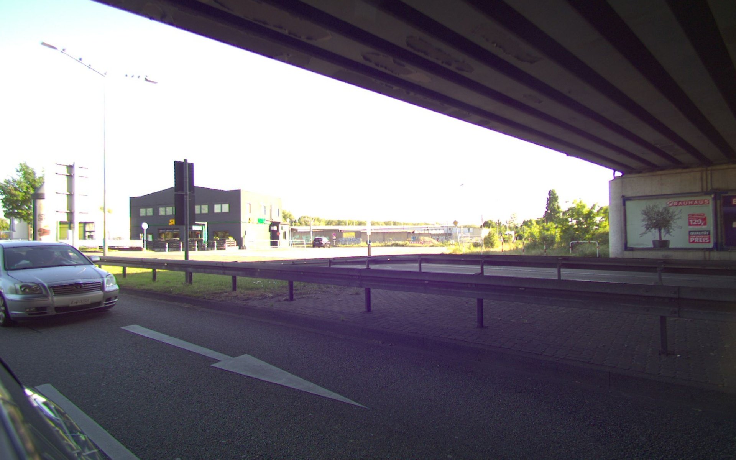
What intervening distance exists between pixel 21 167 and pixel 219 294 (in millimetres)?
50271

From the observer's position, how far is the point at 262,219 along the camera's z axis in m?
52.8

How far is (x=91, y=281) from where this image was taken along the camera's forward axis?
25.4 ft

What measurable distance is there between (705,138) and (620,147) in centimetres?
340

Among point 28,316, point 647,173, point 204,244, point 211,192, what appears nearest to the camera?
point 28,316

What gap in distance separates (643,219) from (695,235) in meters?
2.25

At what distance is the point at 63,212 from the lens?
68.0 ft

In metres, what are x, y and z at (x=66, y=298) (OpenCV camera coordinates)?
(-5.60, 1.28, 7.23)

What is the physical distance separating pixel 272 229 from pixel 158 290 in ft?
149

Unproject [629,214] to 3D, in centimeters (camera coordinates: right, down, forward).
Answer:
(1464, -74, 2093)

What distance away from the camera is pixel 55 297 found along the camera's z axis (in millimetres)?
7053

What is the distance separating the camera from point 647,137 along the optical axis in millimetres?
14240

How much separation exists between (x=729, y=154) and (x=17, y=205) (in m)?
63.3

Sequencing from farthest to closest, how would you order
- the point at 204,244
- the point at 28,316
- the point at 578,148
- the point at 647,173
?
the point at 204,244
the point at 647,173
the point at 578,148
the point at 28,316

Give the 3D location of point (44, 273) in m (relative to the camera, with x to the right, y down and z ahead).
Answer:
(-6.04, 0.83, 7.26)

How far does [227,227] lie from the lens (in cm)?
4830

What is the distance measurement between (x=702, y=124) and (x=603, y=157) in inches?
175

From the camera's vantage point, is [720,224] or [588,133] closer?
[588,133]

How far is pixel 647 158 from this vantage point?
68.3 feet

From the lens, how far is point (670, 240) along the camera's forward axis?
1974 cm

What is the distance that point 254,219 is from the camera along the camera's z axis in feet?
166

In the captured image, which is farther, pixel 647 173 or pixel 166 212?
pixel 166 212

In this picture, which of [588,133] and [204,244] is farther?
[204,244]
